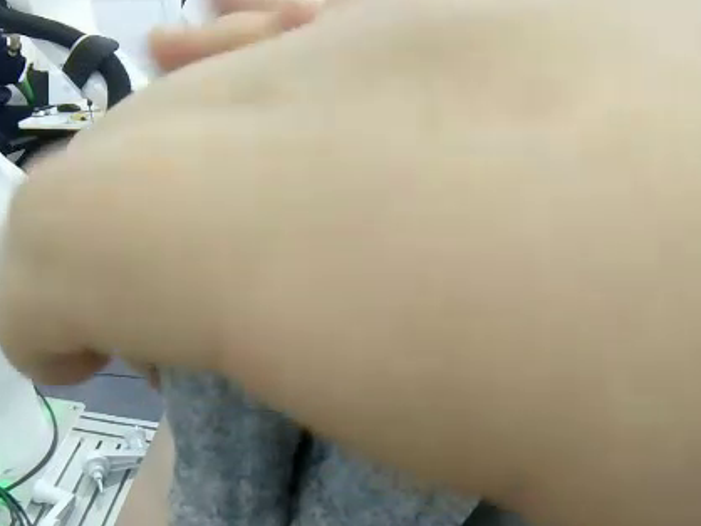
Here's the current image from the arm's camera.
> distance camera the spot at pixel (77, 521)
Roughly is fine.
0.66 m
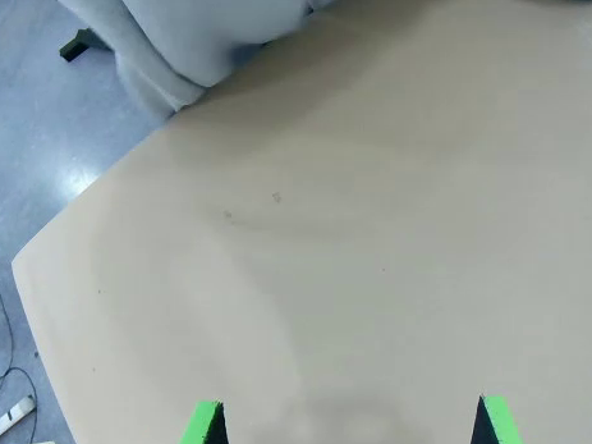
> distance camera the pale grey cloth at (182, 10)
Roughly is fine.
0.43 m
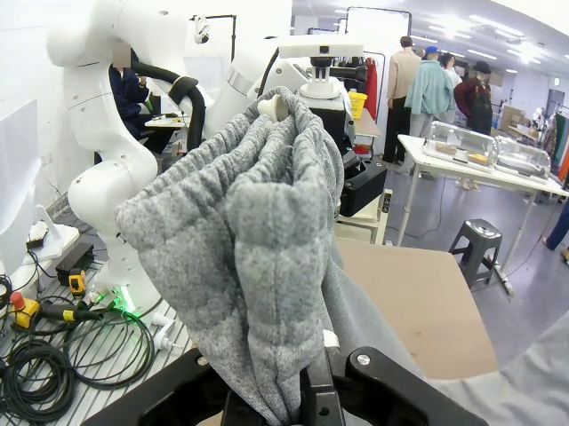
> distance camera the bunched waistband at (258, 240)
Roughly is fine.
0.07 m
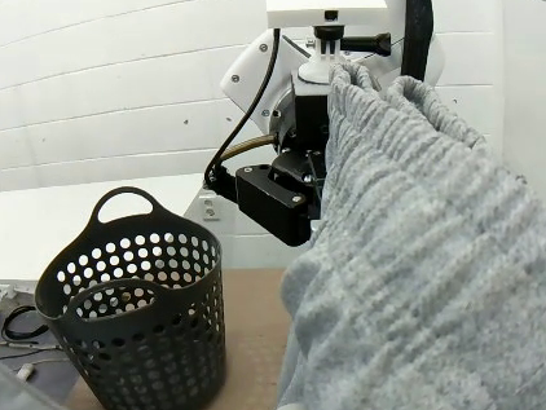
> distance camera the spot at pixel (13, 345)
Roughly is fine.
2.08 m
